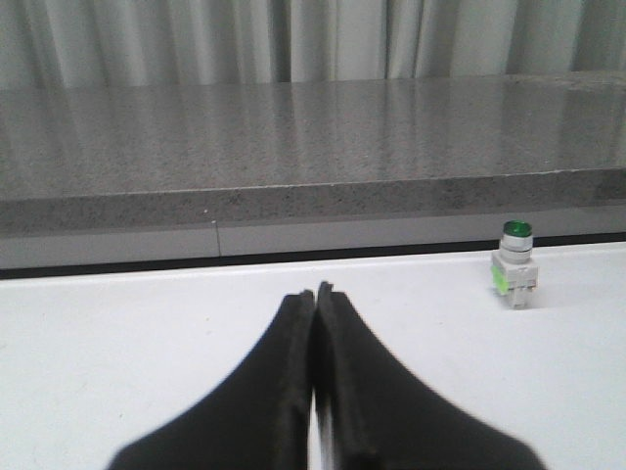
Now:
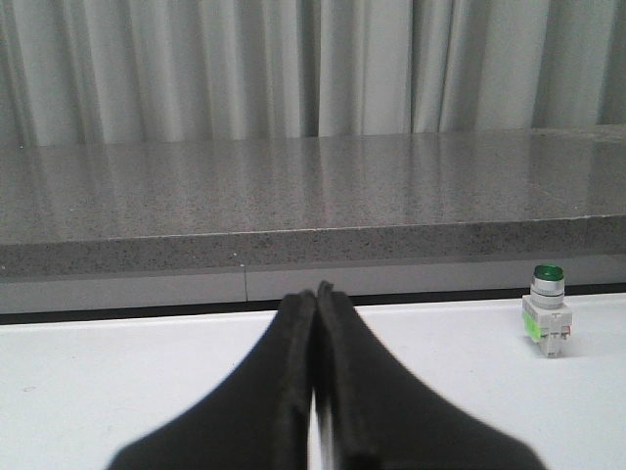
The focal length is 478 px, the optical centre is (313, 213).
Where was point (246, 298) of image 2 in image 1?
[219, 253]
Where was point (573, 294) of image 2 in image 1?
[541, 245]
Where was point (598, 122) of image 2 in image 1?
[571, 69]
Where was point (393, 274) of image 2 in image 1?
[366, 229]
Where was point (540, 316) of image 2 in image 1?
[508, 271]
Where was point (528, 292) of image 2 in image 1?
[497, 246]
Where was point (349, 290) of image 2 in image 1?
[321, 245]
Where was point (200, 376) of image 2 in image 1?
[173, 334]
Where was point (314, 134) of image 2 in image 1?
[286, 79]
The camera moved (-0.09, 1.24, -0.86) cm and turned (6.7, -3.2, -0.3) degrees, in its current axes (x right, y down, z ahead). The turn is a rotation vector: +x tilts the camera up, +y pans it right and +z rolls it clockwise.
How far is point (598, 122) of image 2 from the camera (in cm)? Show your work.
Match in image 1: (571, 69)
Lens distortion: small
Without the rotation = (571, 69) rotated by (-6.7, 3.2, 0.3) degrees = (599, 126)
Parallax in y = 126 - 122 = 4 px, too small to triangulate
Estimated depth ≈ 114.5 cm
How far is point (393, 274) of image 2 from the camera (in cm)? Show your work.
Match in image 1: (366, 229)
Lens distortion: small
Without the rotation = (366, 229) rotated by (-6.7, 3.2, 0.3) degrees = (394, 286)
Parallax in y = 286 - 274 = 12 px
Pixels from centre = 286 - 213 = 73 px
Depth = (focal length × move down - pixels from centre × move ahead) / parallax = (478 × 1.24 - 73 × (-0.86)) / 12 = (592.72 - (-62.78)) / 12 = 655.5 / 12 = 54.6 cm
